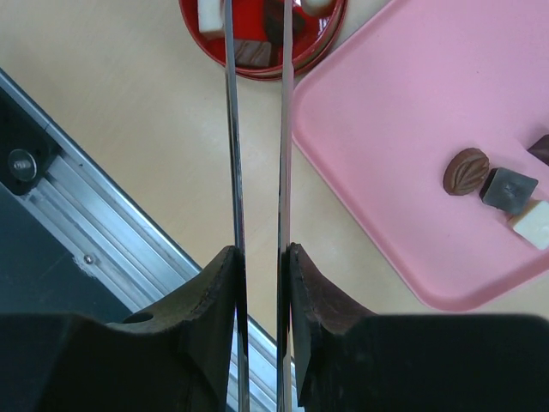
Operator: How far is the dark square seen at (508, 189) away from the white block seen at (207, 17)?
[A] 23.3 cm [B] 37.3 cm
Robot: A
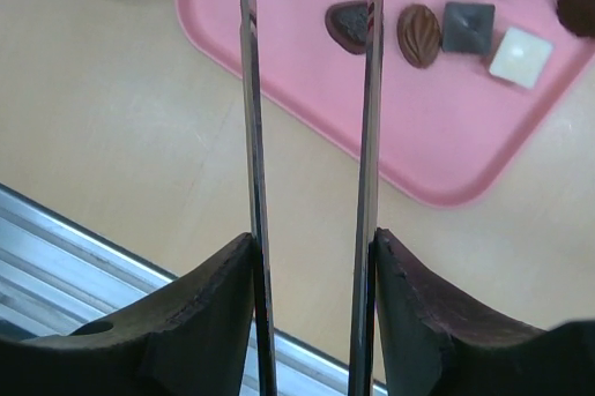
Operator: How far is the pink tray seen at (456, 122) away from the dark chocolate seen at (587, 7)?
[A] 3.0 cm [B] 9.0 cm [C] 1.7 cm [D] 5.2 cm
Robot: B
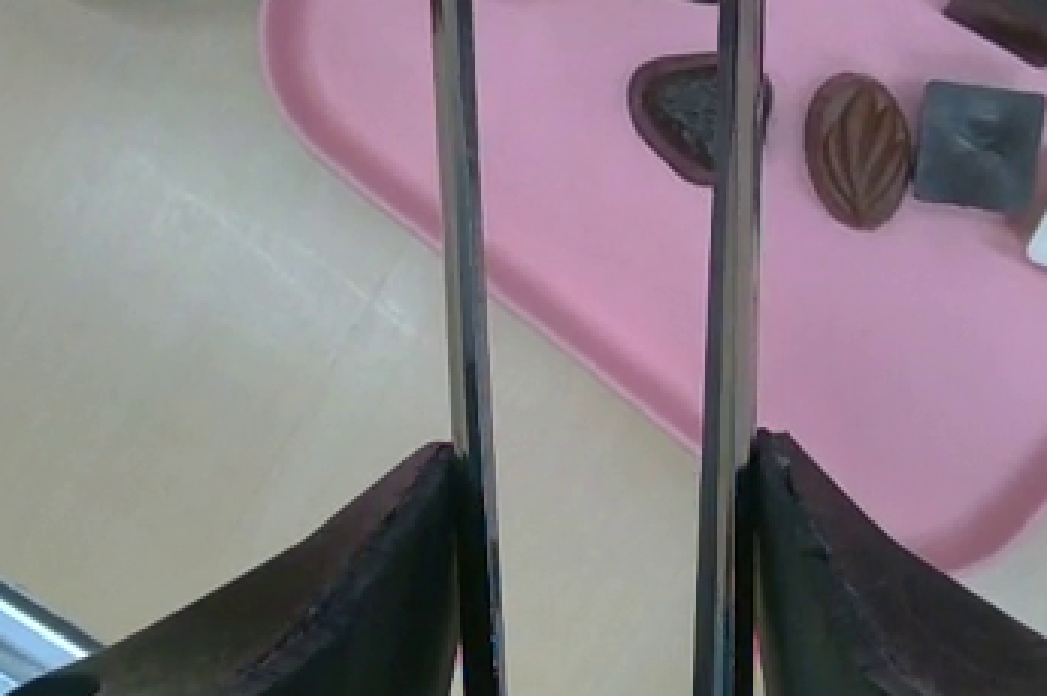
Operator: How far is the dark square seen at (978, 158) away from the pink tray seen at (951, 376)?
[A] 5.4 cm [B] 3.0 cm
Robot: A
